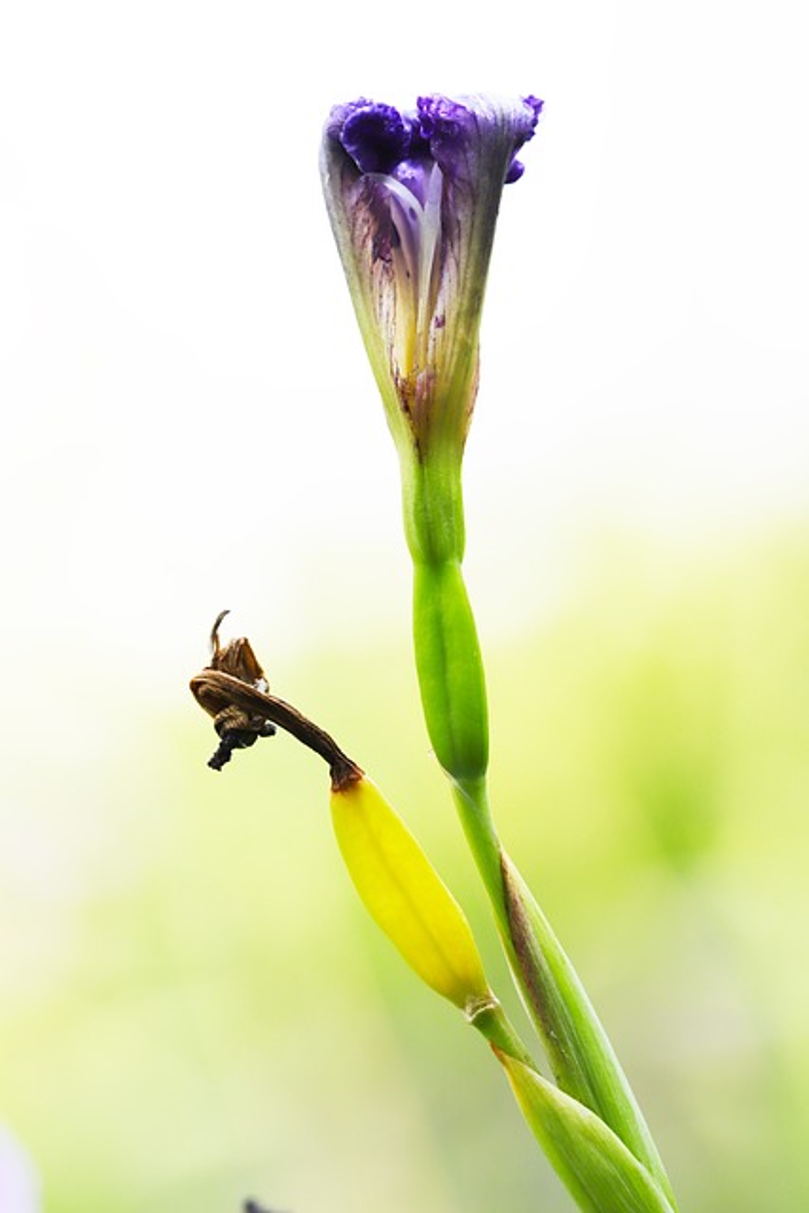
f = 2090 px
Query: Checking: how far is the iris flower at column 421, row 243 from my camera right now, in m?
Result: The iris flower at column 421, row 243 sits about 0.225 m away.
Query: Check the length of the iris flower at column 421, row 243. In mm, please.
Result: My estimate is 38 mm.
